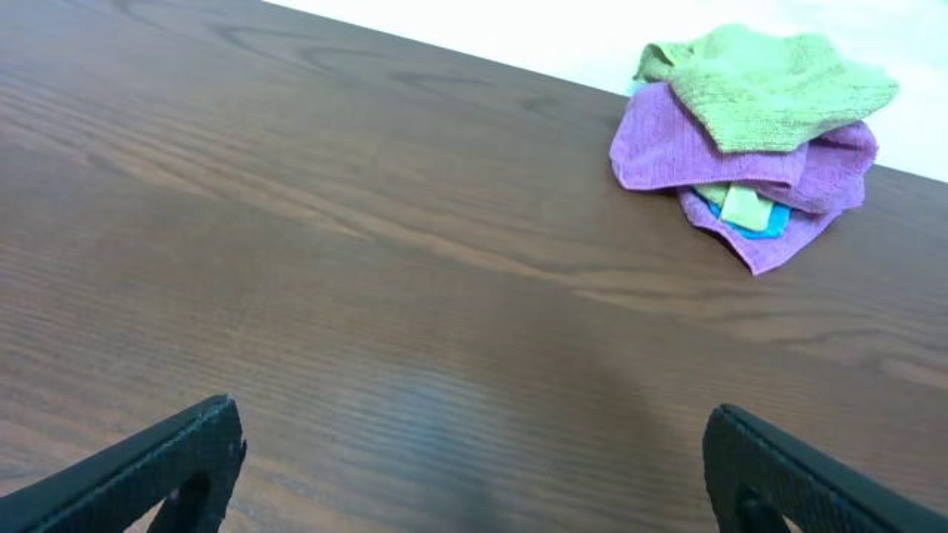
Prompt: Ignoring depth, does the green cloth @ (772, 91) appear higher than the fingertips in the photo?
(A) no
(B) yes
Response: B

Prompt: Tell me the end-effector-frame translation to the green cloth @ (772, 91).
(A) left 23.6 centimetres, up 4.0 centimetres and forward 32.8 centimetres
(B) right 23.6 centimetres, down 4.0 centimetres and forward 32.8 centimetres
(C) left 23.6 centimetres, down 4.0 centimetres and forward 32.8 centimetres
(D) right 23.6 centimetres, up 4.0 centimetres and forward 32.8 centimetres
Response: D

